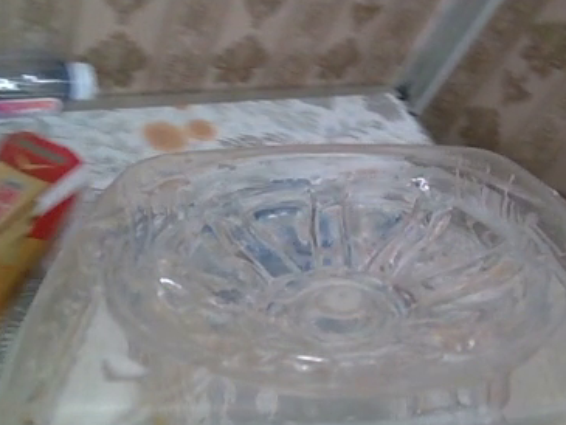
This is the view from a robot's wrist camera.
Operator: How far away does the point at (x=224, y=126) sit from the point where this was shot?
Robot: approximately 623 millimetres
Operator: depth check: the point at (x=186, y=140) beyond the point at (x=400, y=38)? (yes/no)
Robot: no
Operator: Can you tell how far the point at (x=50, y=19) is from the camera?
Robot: approximately 520 millimetres
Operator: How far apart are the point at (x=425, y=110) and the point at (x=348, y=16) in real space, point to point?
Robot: approximately 222 millimetres
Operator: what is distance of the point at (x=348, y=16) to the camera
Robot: approximately 688 millimetres
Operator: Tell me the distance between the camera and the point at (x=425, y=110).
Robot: approximately 849 millimetres
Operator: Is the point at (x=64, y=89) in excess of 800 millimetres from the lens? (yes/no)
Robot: no
